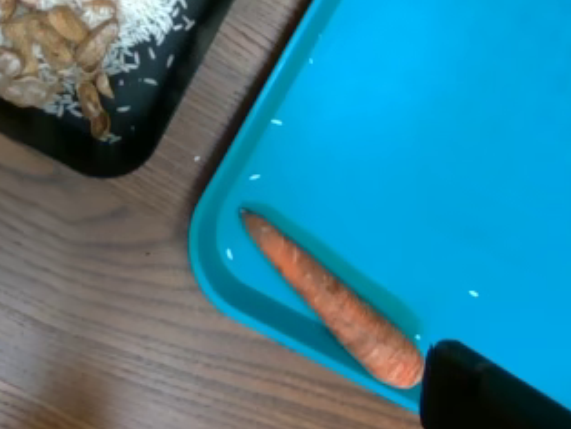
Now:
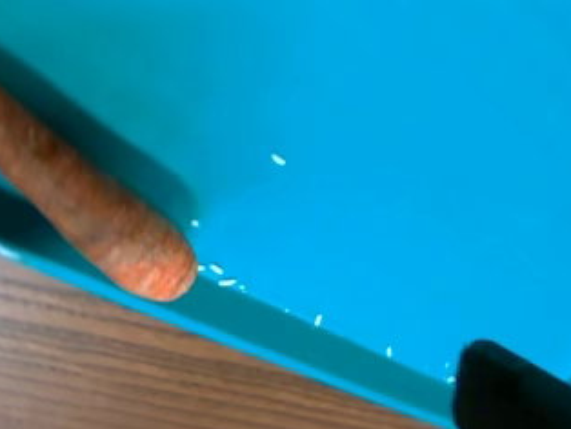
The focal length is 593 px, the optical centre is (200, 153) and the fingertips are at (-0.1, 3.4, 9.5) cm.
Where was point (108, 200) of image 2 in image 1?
[369, 319]
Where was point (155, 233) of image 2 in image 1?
[398, 341]
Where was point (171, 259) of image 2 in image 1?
[409, 357]
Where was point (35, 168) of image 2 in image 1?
[328, 298]
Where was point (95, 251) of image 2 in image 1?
[362, 351]
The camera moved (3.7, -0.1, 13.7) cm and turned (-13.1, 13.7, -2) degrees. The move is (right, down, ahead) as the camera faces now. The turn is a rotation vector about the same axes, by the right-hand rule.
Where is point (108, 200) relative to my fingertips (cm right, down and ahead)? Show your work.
Same point in image 1: (369, 319)
Lens distortion: small
With the camera's turn undone = (369, 319) rotated by (13.1, -13.7, 2) degrees = (216, 178)
Disparity in x = 216 - 108 = 108 px
Pixels from centre = 216 - 200 = 16 px
Depth = (focal length * move right - pixels from centre * move ahead) / disparity = (593 * 3.7 - 16 * 13.7) / 108 = (2194.1 - 219.2) / 108 = 1974.9 / 108 = 18.3 cm
Right of the camera = (x - centre x) * depth / focal length = (108 - 200) * 18.3 / 593 = -2.8 cm
Down from the camera = (y - centre y) * depth / focal length = (200 - 153) * 18.3 / 593 = 1.5 cm
From the fingertips = (right, down, depth) - fingertips = (-2.8, 1.5, 18.3) - (-0.1, 3.4, 9.5) = (-2.7, -1.9, 8.8) cm
Is that point where the fingertips would close? no
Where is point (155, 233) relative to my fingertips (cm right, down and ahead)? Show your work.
Same point in image 1: (398, 341)
Lens distortion: small
With the camera's turn undone = (398, 341) rotated by (13.1, -13.7, 2) degrees = (240, 198)
Disparity in x = 240 - 155 = 85 px
Pixels from centre = 240 - 200 = 40 px
Depth = (focal length * move right - pixels from centre * move ahead) / disparity = (593 * 3.7 - 40 * 13.7) / 85 = (2194.1 - 548) / 85 = 1646.1 / 85 = 19.4 cm
Right of the camera = (x - centre x) * depth / focal length = (155 - 200) * 19.4 / 593 = -1.5 cm
Down from the camera = (y - centre y) * depth / focal length = (233 - 153) * 19.4 / 593 = 2.6 cm
From the fingertips = (right, down, depth) - fingertips = (-1.5, 2.6, 19.4) - (-0.1, 3.4, 9.5) = (-1.4, -0.8, 9.9) cm
Is that point where the fingertips would close? no
